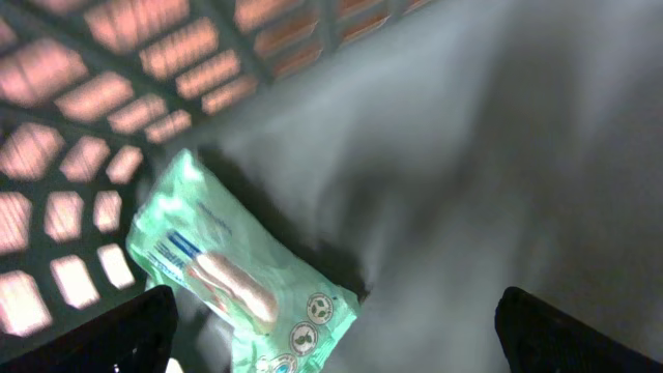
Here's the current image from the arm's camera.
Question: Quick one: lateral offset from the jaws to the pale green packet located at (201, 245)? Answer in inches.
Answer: 2.3 inches to the left

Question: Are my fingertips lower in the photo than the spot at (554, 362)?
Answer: no

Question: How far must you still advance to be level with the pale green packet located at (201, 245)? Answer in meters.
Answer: 0.053 meters

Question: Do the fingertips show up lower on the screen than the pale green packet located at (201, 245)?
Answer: yes

